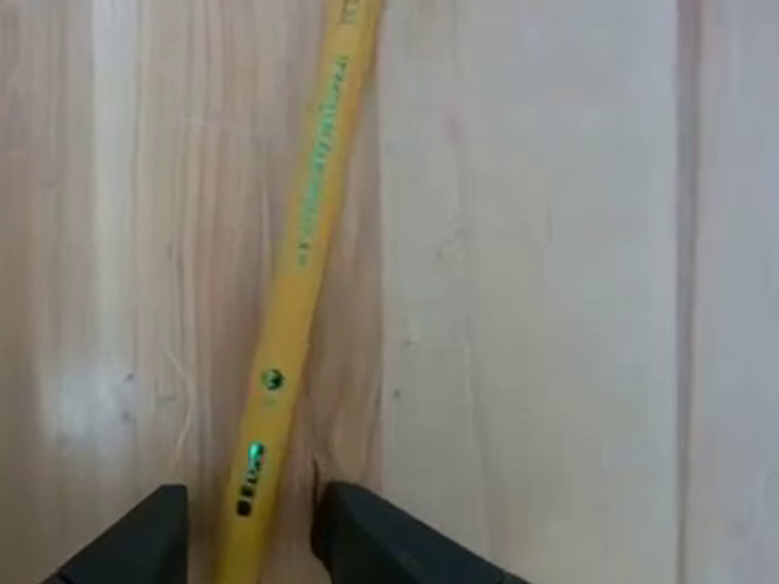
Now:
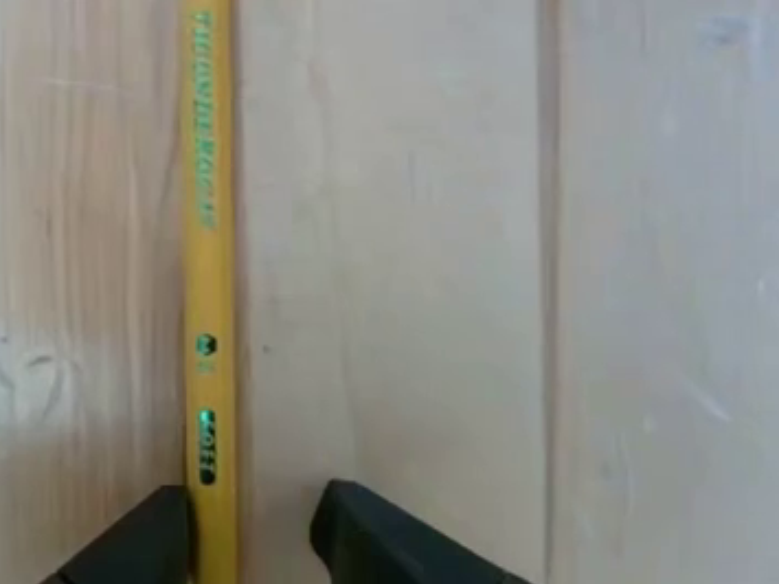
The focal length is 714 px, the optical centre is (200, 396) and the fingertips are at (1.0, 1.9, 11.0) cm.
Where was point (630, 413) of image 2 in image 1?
[764, 467]
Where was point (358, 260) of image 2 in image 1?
[490, 303]
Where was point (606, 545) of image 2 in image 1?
out of view
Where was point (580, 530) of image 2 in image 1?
out of view
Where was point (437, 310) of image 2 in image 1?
[569, 359]
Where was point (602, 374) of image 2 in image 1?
[735, 429]
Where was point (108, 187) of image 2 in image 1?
[240, 227]
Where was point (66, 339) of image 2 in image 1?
[192, 379]
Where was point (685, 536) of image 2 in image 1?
out of view
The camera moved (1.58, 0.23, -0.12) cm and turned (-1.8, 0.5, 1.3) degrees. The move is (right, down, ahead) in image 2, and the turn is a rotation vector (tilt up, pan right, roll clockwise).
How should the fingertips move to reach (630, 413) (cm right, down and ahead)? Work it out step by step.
In image 1: (764, 467)
Lens distortion: small
Without the rotation = (764, 467) rotated by (1.8, -0.5, -1.3) degrees = (754, 431)
Shift in x = 754 - 630 = 124 px
Pixels from centre = 754 - 200 = 554 px
Depth = (focal length × move right - pixels from centre × move ahead) / shift = (714 × 1.58 - 554 × (-0.12)) / 124 = (1128.12 - (-66.48)) / 124 = 1194.6 / 124 = 9.6 cm
Right of the camera = (x - centre x) × depth / focal length = (630 - 200) × 9.6 / 714 = 5.8 cm
Down from the camera = (y - centre y) × depth / focal length = (413 - 396) × 9.6 / 714 = 0.2 cm
Offset = (right, down, depth) - fingertips = (5.8, 0.2, 9.6) - (1.0, 1.9, 11.0) = (4.8, -1.7, -1.4) cm
Would the fingertips close on that exact spot? no
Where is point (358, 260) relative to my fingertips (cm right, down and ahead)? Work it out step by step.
In image 1: (490, 303)
Lens distortion: small
Without the rotation = (490, 303) rotated by (1.8, -0.5, -1.3) degrees = (482, 274)
Shift in x = 482 - 358 = 124 px
Pixels from centre = 482 - 200 = 282 px
Depth = (focal length × move right - pixels from centre × move ahead) / shift = (714 × 1.58 - 282 × (-0.12)) / 124 = (1128.12 - (-33.84)) / 124 = 1161.96 / 124 = 9.4 cm
Right of the camera = (x - centre x) × depth / focal length = (358 - 200) × 9.4 / 714 = 2.1 cm
Down from the camera = (y - centre y) × depth / focal length = (260 - 396) × 9.4 / 714 = -1.8 cm
Offset = (right, down, depth) - fingertips = (2.1, -1.8, 9.4) - (1.0, 1.9, 11.0) = (1.1, -3.7, -1.6) cm
Would the fingertips close on that exact spot? no
